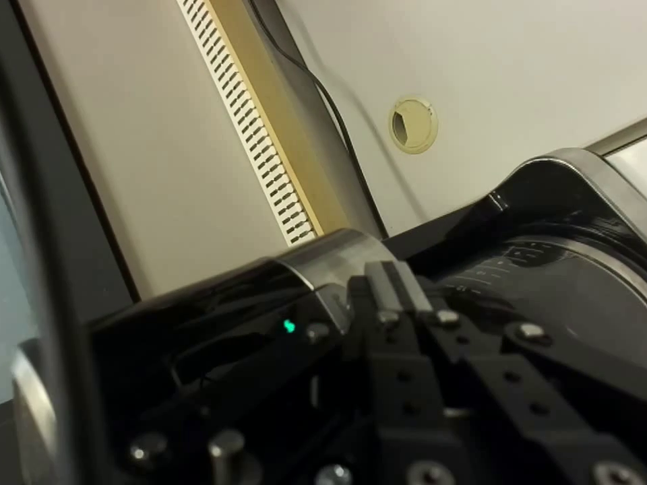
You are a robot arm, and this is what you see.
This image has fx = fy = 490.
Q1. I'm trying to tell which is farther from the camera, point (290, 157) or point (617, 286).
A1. point (290, 157)

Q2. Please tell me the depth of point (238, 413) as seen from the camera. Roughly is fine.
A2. 9 centimetres

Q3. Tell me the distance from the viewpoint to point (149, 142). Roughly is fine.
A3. 57 centimetres

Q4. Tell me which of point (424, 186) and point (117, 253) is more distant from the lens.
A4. point (424, 186)

